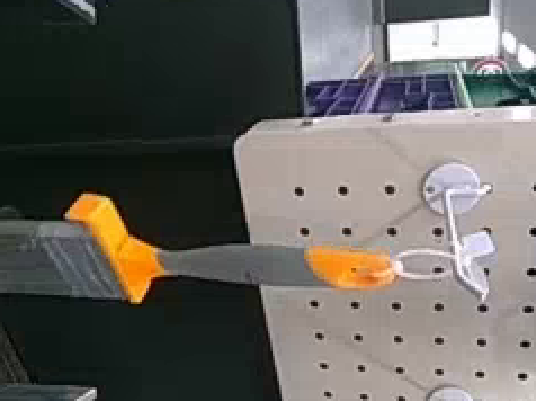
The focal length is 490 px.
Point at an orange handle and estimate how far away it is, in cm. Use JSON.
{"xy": [352, 269], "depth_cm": 23.2}
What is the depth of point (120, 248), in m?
0.25
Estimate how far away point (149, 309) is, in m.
0.41
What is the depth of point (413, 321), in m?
0.34
